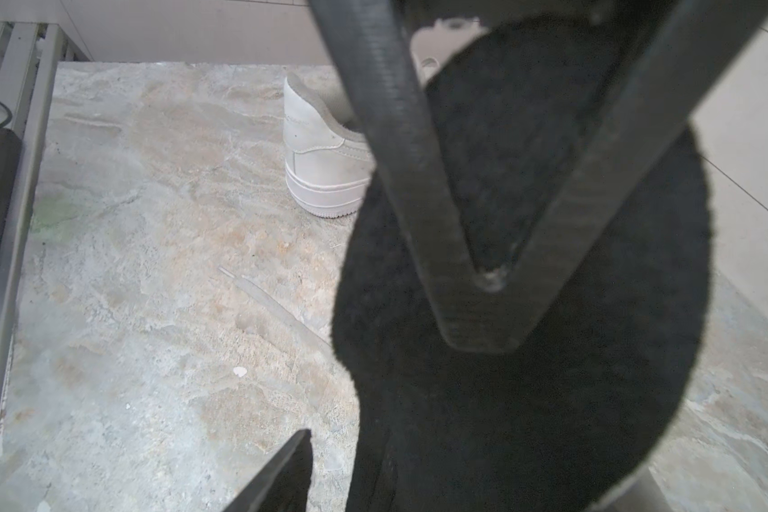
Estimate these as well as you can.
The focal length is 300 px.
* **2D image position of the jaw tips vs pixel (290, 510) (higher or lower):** higher
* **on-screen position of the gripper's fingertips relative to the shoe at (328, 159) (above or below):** below
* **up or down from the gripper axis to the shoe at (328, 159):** up
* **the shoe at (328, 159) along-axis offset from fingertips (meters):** 0.22
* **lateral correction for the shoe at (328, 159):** left
